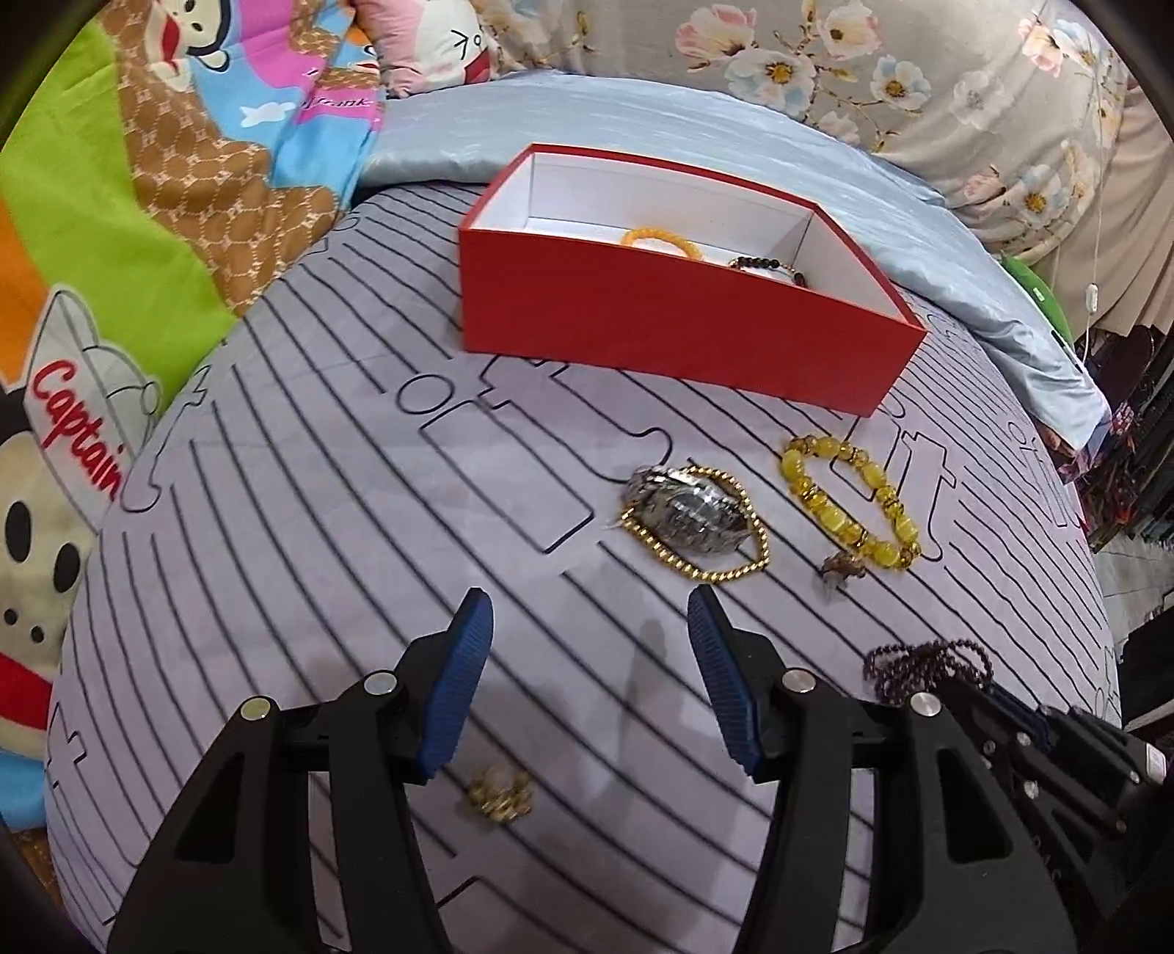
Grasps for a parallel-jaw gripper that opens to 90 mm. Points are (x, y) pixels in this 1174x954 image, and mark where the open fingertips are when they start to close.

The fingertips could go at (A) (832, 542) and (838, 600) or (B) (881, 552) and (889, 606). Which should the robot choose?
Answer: A

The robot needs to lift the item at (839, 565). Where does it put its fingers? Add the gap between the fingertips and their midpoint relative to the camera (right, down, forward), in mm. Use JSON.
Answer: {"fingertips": [[837, 602], [838, 540]], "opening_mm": 29, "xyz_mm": [102, 38, 160]}

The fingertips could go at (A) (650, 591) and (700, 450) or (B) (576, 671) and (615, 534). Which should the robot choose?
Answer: A

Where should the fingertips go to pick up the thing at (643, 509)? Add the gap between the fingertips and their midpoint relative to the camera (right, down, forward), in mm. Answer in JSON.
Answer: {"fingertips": [[668, 568], [701, 471]], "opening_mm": 46, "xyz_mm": [37, 15, 166]}

